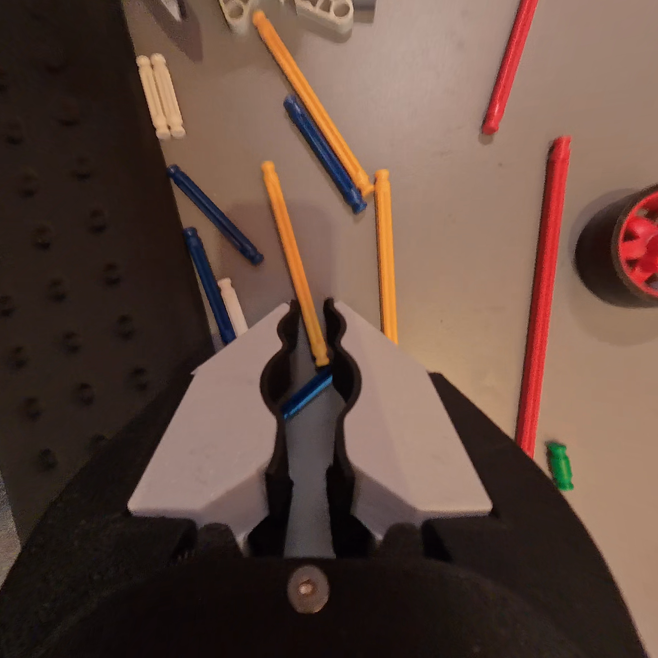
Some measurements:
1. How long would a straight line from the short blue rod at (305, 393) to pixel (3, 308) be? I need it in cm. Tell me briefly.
Close to 12.7 cm.
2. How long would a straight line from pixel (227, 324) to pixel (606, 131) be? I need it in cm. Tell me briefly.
Close to 17.0 cm.
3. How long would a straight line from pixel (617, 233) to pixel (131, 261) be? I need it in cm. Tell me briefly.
Close to 17.7 cm.
